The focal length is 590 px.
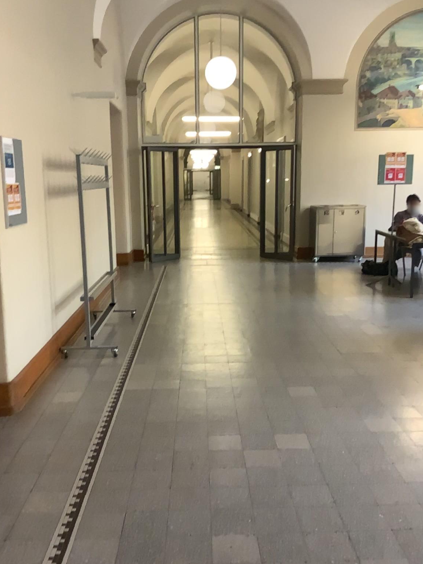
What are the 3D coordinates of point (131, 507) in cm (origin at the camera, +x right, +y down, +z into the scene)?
(-38, 107, 278)

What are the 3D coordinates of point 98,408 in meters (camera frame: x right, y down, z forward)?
(-0.76, 0.85, 3.95)

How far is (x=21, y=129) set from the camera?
13.6 feet

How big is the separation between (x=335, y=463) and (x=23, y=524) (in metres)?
1.61

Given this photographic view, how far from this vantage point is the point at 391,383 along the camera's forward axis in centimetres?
433

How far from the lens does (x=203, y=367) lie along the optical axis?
4734 mm

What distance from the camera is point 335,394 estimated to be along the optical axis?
414 cm

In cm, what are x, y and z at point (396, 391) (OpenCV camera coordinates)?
(132, 78, 418)

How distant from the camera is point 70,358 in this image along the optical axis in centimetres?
496

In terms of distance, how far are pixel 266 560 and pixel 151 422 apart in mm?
1479

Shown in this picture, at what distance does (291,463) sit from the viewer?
10.4 ft

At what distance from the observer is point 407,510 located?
2.73m

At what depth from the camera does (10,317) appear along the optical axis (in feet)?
12.9

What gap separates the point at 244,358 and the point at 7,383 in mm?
1919

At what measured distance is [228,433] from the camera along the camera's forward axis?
11.7 ft
